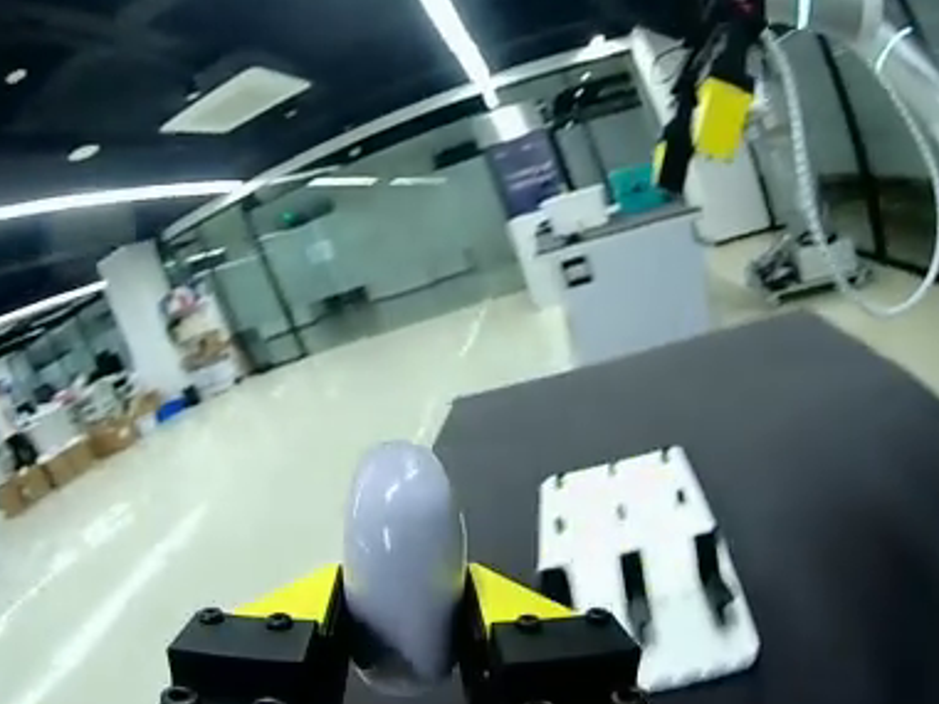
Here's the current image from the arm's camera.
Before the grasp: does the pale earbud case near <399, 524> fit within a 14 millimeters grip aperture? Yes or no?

no

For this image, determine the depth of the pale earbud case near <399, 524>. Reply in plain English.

The distance from the camera to the pale earbud case near <399, 524> is 102 millimeters.

